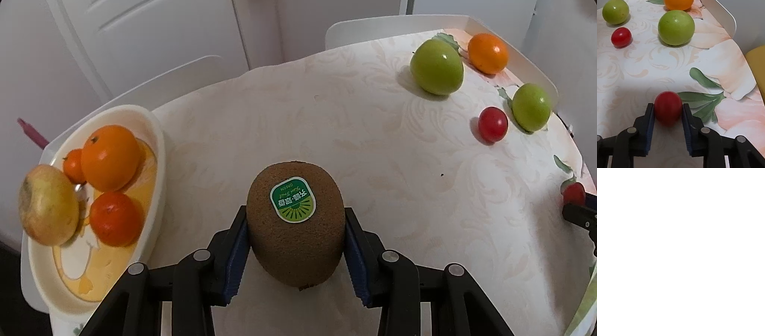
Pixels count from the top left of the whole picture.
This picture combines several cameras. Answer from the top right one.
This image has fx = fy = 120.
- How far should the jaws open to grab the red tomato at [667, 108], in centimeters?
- 2.7 cm
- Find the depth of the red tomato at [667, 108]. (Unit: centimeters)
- 10.5 cm
